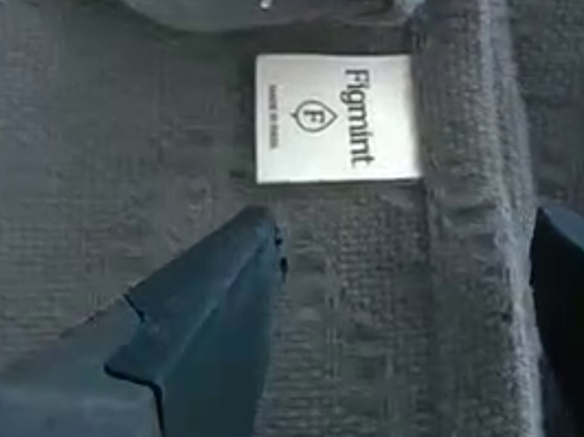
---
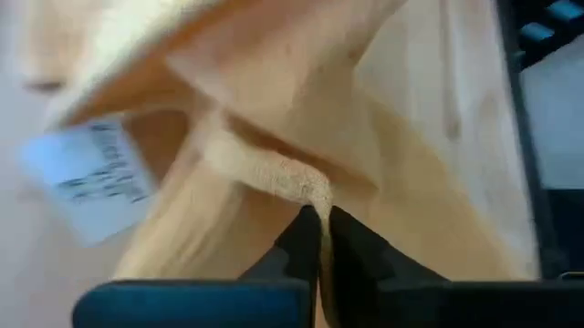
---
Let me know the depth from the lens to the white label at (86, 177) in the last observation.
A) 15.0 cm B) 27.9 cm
A) 15.0 cm
